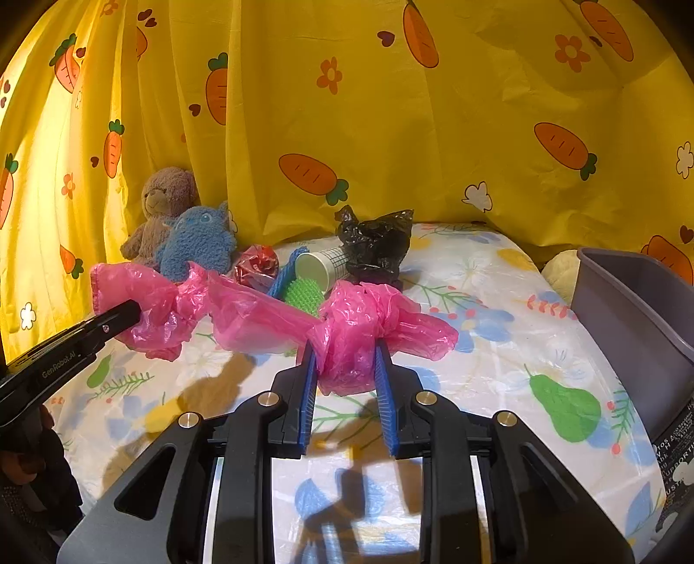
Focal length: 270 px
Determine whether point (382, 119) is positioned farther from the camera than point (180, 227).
No

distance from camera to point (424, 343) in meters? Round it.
Roughly 0.12 m

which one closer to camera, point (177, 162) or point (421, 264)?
Point (421, 264)

